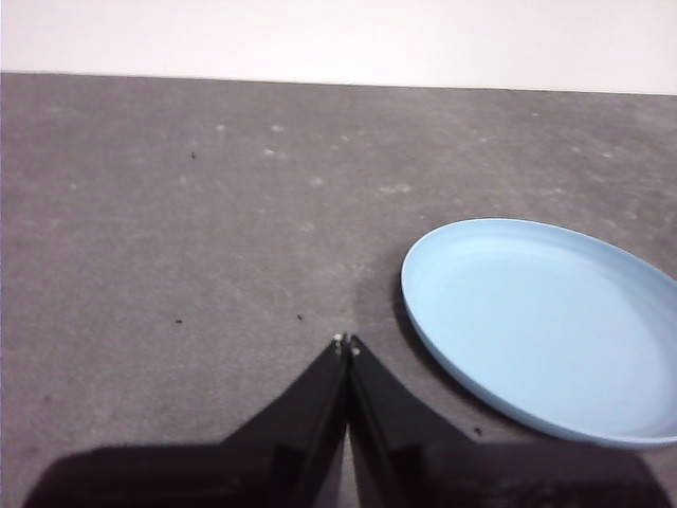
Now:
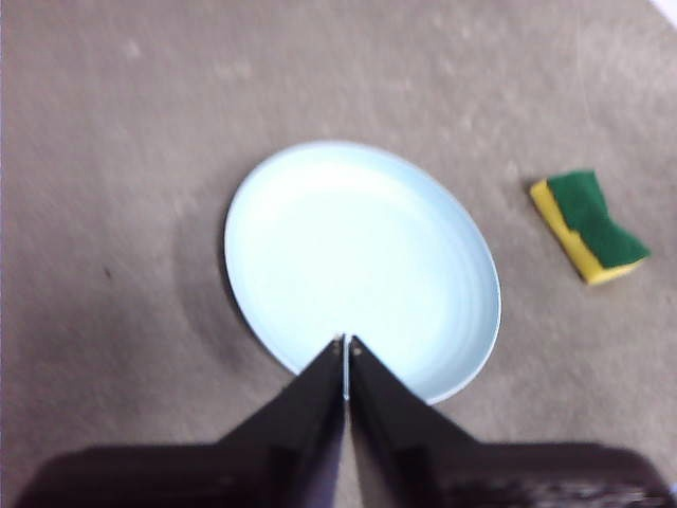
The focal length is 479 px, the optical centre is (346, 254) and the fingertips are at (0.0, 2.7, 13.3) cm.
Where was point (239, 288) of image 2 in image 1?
[419, 327]
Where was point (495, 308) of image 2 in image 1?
out of view
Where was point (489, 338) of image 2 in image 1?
out of view
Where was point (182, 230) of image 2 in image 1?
[361, 290]
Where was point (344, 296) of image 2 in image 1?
[531, 347]
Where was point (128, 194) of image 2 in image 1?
[316, 265]
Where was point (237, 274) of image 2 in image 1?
[416, 317]
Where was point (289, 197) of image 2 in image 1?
[456, 263]
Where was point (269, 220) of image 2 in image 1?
[440, 280]
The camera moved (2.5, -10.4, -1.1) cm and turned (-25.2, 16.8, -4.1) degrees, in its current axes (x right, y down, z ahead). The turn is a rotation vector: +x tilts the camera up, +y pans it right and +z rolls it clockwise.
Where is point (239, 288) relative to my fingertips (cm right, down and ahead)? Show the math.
Match in image 1: (419, 327)
Lens distortion: small
Without the rotation = (419, 327) rotated by (25.2, -16.8, 4.1) degrees = (278, 110)
Disparity in y = 110 - 288 = -178 px
Pixels from centre = 110 - 254 = -144 px
Depth = (focal length * move down - pixels from centre * move ahead) / disparity = (479 * (-10.4) - (-144) * (-1.1)) / (-178) = (-4981.6 - 158.4) / (-178) = -5140 / (-178) = 28.9 cm
Right of the camera = (x - centre x) * depth / focal length = (239 - 346) * 28.9 / 479 = -6.5 cm
Down from the camera = (y - centre y) * depth / focal length = (288 - 254) * 28.9 / 479 = 2.1 cm
From the fingertips = (right, down, depth) - fingertips = (-6.5, 2.1, 28.9) - (0.0, 2.7, 13.3) = (-6.5, -0.6, 15.6) cm
Would closing now pinch that exact spot? no
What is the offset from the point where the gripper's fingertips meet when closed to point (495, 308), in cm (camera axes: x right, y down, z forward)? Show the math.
Match in image 1: out of view, so can't triangulate
Estimated depth: about 35.6 cm
Right of the camera = (x - centre x) * depth / focal length = (495 - 346) * 35.6 / 479 = 11.1 cm
Down from the camera = (y - centre y) * depth / focal length = (308 - 254) * 35.6 / 479 = 4.0 cm
From the fingertips = (right, down, depth) - fingertips = (11.1, 4.0, 35.6) - (0.0, 2.7, 13.3) = (11.1, 1.3, 22.3) cm
Would closing now pinch that exact spot? no
